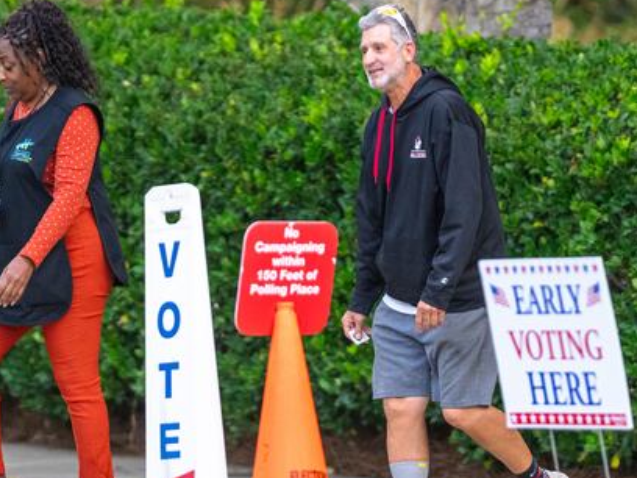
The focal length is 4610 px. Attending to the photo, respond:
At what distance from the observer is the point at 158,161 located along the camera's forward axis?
2311 cm

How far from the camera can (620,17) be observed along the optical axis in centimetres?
4509

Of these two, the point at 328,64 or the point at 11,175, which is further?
the point at 328,64

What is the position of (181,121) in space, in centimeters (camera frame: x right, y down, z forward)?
(-68, -58, 2286)

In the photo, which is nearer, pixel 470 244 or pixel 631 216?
pixel 470 244

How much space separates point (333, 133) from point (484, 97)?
3.23 feet

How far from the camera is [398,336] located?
655 inches

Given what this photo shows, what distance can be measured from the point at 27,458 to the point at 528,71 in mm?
4650

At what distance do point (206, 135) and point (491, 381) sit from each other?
6.33 meters

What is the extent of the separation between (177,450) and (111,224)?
1.43 m

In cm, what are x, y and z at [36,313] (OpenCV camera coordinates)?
(-108, 28, 1759)

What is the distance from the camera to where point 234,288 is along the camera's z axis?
22622 millimetres

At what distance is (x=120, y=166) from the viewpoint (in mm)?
23590

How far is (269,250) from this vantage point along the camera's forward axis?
17015 millimetres

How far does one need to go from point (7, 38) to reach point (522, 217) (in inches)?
125

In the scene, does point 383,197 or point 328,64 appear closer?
point 383,197

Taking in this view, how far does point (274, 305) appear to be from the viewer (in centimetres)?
1714

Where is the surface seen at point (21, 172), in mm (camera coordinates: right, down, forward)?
(-1137, -254, 17620)

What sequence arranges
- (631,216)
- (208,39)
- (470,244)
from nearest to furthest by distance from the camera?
1. (470,244)
2. (631,216)
3. (208,39)

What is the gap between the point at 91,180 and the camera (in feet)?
58.5

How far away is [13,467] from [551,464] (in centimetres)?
373

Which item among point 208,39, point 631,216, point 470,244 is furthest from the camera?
point 208,39

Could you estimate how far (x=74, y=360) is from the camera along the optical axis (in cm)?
1771
